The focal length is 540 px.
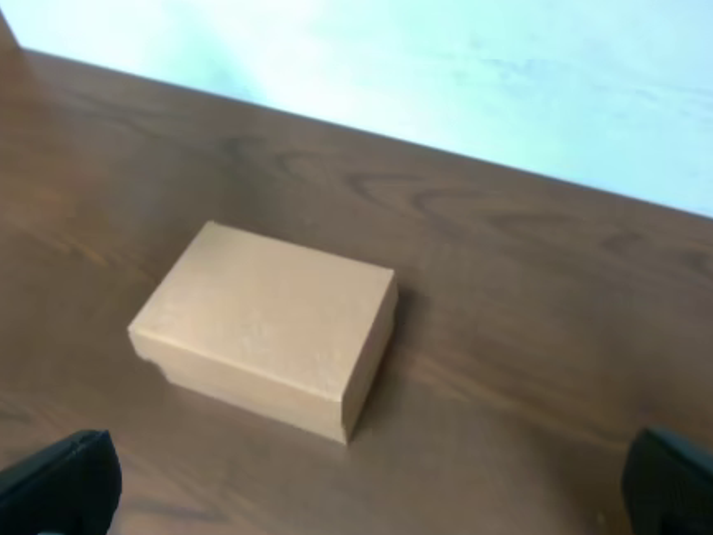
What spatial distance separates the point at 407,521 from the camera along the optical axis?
443mm

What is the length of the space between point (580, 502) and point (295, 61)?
0.643 meters

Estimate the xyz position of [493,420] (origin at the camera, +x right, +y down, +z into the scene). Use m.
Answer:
(0.128, 0.144, 0.496)

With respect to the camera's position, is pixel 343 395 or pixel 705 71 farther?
pixel 705 71

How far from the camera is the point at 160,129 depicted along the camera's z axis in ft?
2.667

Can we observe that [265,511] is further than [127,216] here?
No

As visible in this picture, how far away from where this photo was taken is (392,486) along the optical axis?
461 millimetres

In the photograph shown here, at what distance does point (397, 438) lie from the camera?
0.488 m

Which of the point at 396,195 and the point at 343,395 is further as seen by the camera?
the point at 396,195

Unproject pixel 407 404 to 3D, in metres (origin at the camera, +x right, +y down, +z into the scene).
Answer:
(0.049, 0.131, 0.511)

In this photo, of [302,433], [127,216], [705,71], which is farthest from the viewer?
[127,216]

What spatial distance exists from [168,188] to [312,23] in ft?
0.948

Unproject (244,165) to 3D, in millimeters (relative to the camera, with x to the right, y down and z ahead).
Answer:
(-155, -142, 748)

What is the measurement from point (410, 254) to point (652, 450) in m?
0.549

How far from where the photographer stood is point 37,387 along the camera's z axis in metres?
0.539

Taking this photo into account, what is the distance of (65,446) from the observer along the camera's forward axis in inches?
3.32

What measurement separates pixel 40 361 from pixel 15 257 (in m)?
0.170

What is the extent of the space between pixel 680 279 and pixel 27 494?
0.661 meters

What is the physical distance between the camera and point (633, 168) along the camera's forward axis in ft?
2.137

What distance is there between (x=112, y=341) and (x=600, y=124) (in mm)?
607

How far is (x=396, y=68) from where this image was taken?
69.6cm

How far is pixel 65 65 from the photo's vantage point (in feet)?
3.101

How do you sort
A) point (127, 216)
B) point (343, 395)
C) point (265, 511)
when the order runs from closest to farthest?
point (343, 395), point (265, 511), point (127, 216)
